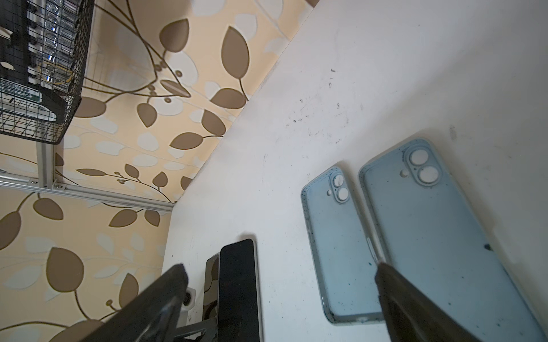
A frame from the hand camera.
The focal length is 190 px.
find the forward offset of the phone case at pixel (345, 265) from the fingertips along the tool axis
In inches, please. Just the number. 3.0
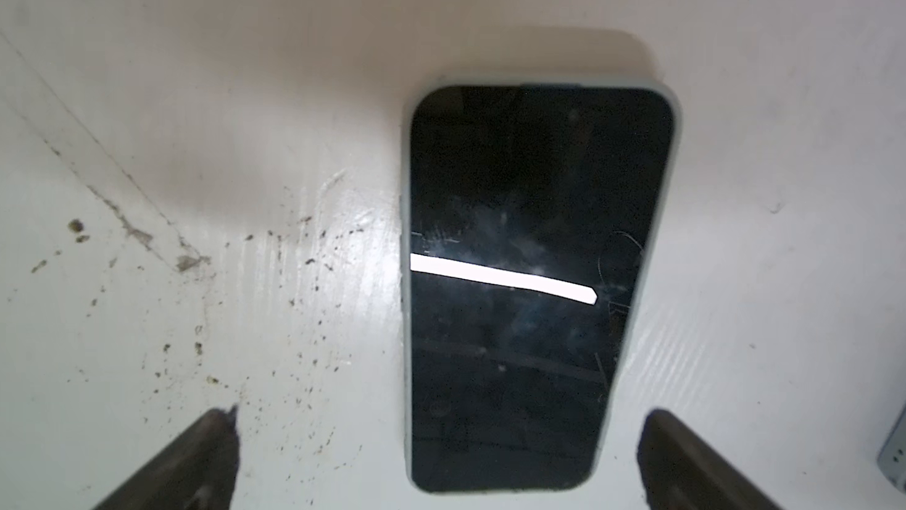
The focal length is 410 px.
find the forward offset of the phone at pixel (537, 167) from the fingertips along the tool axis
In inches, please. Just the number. 1.8
